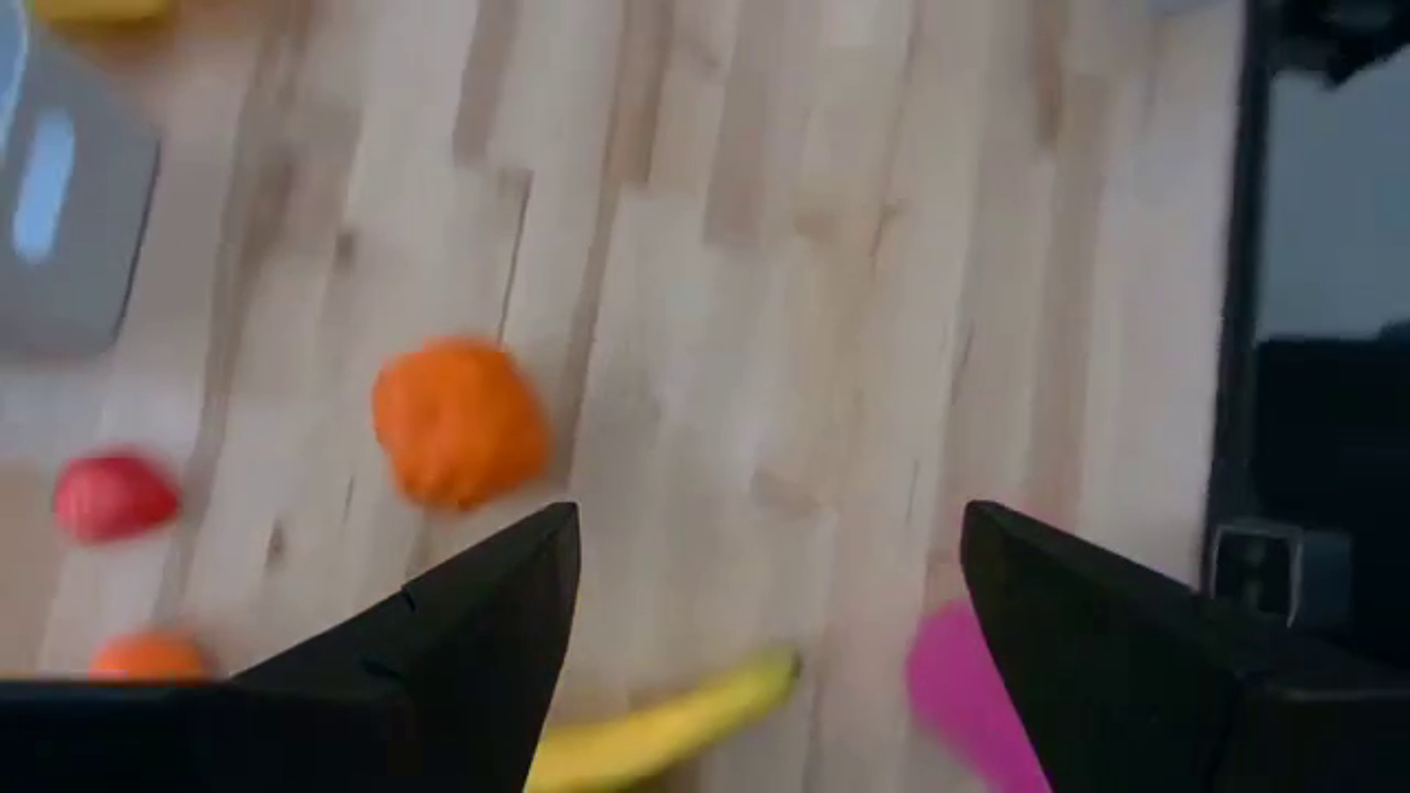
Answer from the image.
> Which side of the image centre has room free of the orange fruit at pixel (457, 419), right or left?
right
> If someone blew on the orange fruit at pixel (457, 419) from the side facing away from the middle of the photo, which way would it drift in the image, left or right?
right
